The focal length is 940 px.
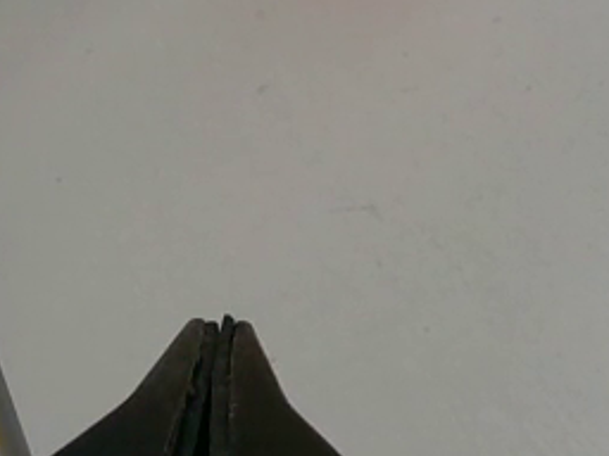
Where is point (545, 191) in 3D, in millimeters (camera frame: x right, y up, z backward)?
(96, 15, -378)

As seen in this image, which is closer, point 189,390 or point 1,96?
point 189,390

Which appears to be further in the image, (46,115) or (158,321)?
(46,115)

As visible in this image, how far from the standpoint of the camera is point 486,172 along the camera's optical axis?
39.4 cm

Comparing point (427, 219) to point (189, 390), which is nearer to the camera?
point (189, 390)

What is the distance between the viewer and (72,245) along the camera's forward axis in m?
0.50

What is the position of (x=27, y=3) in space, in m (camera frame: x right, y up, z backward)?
(-0.186, 0.151, -0.617)

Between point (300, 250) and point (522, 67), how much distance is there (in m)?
0.13

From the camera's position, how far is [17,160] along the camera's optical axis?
21.98 inches

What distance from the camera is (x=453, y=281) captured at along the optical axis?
1.255 feet

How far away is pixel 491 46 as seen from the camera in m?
0.42

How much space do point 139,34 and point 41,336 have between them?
7.30 inches

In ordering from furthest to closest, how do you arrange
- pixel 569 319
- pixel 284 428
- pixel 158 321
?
pixel 158 321
pixel 569 319
pixel 284 428

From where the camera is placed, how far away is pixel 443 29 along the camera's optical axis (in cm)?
43.5

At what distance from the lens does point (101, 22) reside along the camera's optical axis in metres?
0.57

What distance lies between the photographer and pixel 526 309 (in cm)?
36.2

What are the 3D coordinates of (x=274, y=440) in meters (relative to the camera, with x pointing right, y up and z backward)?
(-0.003, -0.022, -0.095)

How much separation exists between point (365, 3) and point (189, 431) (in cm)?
39.4

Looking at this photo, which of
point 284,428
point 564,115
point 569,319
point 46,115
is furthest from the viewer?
point 46,115

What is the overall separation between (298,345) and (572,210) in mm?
128

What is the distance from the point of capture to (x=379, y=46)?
0.45 metres

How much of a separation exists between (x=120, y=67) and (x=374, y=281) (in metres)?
0.23
